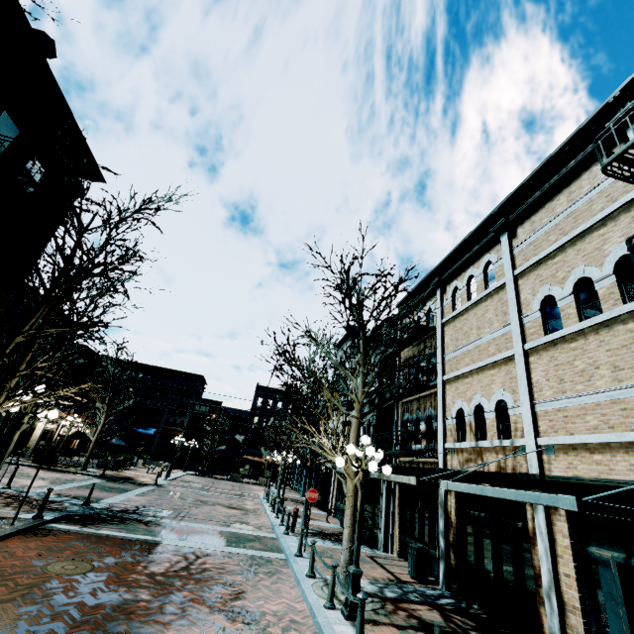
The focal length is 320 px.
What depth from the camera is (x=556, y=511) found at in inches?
280

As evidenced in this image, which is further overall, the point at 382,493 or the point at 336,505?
the point at 336,505

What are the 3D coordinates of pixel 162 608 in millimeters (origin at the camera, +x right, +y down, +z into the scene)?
(-2986, 5655, 6145)

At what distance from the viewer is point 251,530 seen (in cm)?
1401

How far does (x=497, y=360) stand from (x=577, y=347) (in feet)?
8.13

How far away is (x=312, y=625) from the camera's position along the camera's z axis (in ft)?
21.2

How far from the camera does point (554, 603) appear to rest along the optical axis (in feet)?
21.5

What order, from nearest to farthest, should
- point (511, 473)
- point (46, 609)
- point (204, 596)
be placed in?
point (46, 609) → point (204, 596) → point (511, 473)

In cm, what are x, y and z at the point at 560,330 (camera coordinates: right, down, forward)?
(611, 34, 796)

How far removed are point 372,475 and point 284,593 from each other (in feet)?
12.5

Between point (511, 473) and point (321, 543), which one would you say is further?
point (321, 543)

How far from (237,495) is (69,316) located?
1827 cm

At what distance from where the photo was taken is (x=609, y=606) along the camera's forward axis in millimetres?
5918

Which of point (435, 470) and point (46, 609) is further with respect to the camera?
point (435, 470)

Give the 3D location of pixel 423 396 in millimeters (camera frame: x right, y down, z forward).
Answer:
(4645, 3479, 13828)

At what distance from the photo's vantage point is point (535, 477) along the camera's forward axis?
24.3ft

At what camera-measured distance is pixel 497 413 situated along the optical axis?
9547 mm

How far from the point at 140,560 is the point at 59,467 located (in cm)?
2131

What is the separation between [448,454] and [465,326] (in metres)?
4.68

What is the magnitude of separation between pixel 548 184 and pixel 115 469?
33.7 metres

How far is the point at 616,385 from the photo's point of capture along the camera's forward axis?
650 cm

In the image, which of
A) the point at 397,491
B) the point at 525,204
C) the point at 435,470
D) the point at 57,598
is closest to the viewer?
the point at 57,598

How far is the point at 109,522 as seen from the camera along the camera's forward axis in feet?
37.5
